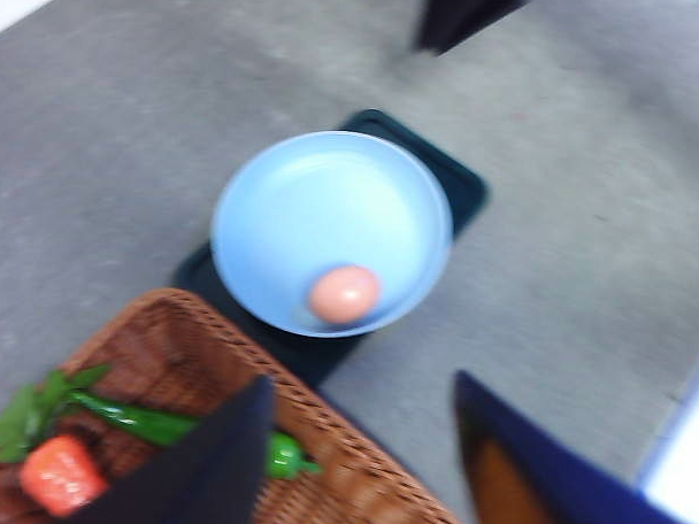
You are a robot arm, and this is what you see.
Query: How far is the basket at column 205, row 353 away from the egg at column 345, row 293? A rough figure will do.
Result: approximately 12 centimeters
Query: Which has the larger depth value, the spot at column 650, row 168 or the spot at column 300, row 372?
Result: the spot at column 650, row 168
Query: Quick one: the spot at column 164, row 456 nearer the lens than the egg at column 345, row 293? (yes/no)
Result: yes
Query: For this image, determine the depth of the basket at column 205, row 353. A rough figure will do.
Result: approximately 40 centimeters
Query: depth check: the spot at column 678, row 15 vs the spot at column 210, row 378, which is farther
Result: the spot at column 678, row 15
